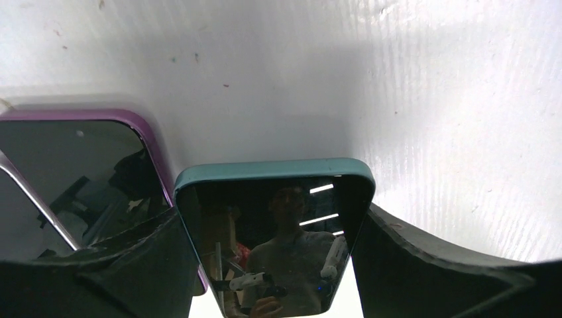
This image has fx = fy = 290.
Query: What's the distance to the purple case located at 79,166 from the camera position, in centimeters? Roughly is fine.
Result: 13 cm
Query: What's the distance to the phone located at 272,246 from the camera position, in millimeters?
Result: 133 mm
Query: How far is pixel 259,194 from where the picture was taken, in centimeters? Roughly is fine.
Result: 11 cm
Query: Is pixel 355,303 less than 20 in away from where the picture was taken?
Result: Yes
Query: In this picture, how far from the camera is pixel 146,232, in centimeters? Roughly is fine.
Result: 9 cm
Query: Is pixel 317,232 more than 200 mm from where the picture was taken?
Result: No
